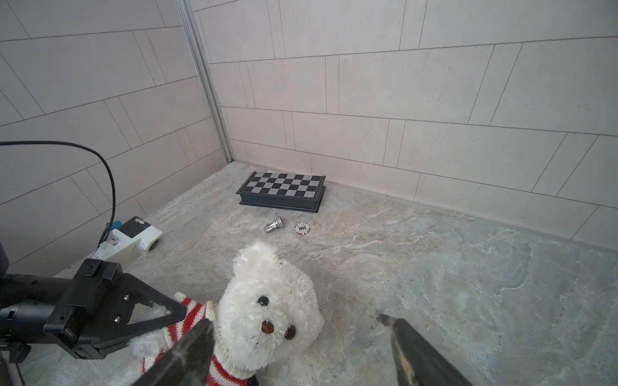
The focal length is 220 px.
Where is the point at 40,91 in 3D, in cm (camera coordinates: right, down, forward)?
(-58.7, -25.3, 49.7)

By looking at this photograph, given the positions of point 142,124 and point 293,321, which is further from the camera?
point 142,124

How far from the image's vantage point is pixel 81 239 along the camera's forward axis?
24.08 inches

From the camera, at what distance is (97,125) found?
0.588m

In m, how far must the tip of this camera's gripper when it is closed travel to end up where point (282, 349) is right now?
0.171

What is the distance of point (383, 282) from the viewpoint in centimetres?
42.2

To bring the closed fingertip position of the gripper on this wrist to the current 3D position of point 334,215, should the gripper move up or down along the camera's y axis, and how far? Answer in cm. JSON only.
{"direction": "up", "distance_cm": 3.1}

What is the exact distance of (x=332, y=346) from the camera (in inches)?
13.74

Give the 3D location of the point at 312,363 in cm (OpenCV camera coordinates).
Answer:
(2.4, 22.4, 33.4)

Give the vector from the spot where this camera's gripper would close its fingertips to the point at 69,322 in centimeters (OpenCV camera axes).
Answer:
(-19.8, 4.2, 9.4)

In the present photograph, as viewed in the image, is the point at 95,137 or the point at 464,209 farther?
the point at 95,137

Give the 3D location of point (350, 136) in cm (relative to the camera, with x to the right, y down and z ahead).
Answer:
(15.0, -19.1, 62.3)

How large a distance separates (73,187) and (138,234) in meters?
0.496

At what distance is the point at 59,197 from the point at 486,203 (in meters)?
1.067

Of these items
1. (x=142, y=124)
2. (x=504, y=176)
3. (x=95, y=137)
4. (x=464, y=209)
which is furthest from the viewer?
(x=142, y=124)

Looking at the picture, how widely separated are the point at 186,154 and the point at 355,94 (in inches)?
24.51

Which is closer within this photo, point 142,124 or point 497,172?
point 497,172

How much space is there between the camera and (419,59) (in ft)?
1.475

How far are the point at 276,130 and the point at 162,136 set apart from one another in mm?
381

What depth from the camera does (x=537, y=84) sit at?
0.380m

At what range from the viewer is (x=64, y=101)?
530 mm

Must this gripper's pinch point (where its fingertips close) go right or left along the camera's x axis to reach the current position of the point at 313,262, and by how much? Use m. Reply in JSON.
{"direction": "right", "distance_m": 0.035}

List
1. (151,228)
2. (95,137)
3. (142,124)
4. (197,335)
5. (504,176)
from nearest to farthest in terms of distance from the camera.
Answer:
(197,335) < (151,228) < (504,176) < (95,137) < (142,124)

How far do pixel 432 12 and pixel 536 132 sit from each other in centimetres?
28.7

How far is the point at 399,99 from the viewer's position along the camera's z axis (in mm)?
507

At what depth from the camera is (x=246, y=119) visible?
2.631ft

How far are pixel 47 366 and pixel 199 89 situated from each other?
0.782 m
